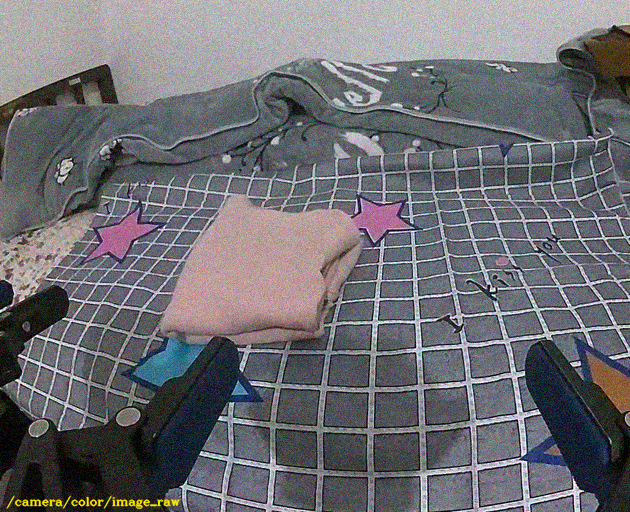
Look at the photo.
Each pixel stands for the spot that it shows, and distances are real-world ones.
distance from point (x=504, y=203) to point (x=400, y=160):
192 millimeters
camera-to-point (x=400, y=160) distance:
600 millimeters
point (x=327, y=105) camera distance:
653 millimeters
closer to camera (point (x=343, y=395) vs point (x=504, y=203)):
Point (x=343, y=395)
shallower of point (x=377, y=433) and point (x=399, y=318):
Point (x=377, y=433)
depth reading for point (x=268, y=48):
950 millimeters
